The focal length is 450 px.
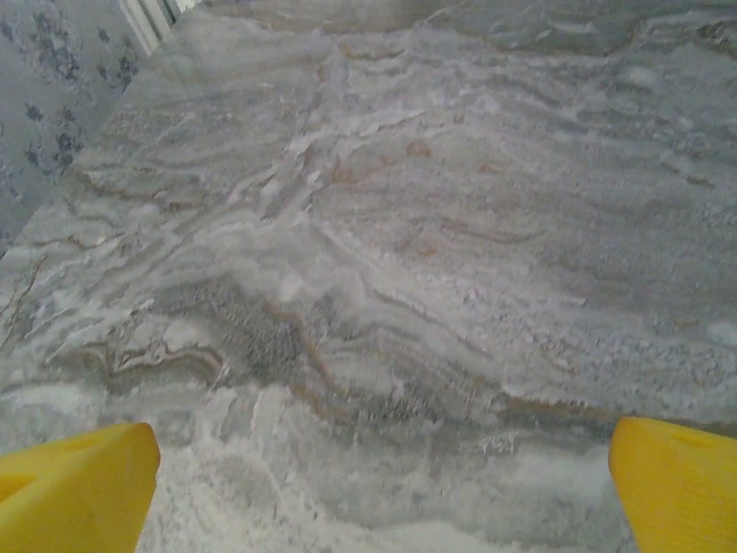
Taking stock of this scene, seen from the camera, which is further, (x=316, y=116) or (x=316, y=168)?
(x=316, y=116)

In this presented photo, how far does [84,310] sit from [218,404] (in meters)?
0.10

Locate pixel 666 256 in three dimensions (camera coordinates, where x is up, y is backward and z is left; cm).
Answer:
(0.9, -19.1, -12.5)

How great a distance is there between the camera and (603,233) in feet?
0.67

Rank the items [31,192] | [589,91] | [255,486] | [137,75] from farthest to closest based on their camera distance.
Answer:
1. [137,75]
2. [31,192]
3. [589,91]
4. [255,486]

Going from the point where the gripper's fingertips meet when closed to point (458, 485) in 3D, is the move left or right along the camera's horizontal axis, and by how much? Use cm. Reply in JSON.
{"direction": "right", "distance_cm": 2.7}

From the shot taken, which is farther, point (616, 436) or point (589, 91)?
point (589, 91)

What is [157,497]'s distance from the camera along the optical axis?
0.541 ft

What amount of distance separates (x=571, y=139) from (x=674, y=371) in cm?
13.4

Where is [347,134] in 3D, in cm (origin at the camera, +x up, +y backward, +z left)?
(8.7, -27.4, 1.6)

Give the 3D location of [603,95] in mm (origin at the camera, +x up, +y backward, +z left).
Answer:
(106, -260, -133)

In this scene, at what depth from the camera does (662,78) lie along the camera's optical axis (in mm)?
260

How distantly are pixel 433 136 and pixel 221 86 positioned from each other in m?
0.17

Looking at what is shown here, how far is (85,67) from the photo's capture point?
1.244ft

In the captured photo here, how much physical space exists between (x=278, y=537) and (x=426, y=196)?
0.16m

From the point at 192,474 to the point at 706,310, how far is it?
207 mm

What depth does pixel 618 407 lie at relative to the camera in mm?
159

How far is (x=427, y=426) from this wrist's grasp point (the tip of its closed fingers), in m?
0.08

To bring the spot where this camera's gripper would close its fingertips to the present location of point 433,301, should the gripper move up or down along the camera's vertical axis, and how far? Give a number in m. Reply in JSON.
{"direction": "up", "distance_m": 0.025}

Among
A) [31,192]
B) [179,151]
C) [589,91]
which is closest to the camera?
[589,91]

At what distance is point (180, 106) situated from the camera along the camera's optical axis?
0.33 meters

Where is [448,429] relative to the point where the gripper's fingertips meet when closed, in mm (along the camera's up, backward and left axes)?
(-20, -71, -26)

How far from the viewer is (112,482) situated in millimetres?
80

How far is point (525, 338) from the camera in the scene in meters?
0.18

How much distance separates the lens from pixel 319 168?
0.26 m

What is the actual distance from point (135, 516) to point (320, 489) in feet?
0.27

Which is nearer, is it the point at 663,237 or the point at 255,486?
the point at 255,486
